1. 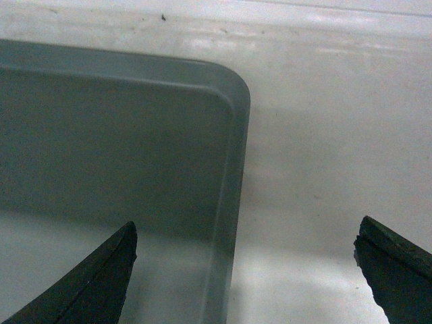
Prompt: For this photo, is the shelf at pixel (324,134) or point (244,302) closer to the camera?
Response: point (244,302)

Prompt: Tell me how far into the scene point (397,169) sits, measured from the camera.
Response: about 153 millimetres

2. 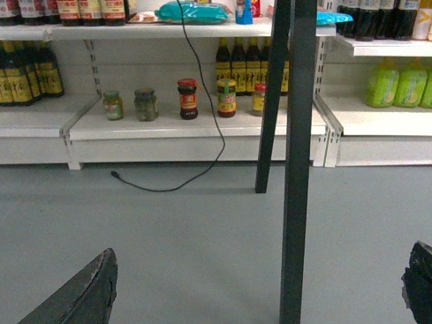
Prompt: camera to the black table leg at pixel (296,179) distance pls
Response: about 603 millimetres

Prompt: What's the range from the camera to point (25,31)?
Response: about 1138 millimetres

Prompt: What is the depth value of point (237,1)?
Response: about 1151 millimetres

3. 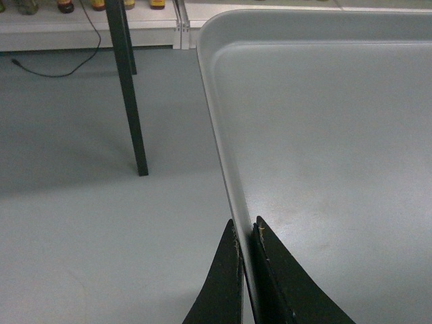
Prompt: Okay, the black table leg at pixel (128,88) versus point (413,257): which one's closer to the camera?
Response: point (413,257)

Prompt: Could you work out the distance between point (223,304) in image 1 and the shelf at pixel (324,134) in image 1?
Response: about 114 millimetres

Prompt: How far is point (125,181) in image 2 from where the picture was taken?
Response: about 1274 millimetres

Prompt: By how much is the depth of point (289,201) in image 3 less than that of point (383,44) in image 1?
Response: 123 millimetres

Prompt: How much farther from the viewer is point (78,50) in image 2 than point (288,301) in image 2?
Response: about 868 millimetres

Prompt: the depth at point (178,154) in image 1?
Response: about 172 millimetres

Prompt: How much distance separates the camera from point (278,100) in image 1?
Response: about 186 millimetres

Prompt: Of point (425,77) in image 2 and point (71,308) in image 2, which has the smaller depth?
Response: point (71,308) in image 2

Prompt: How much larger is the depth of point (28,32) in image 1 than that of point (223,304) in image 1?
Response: about 134 millimetres

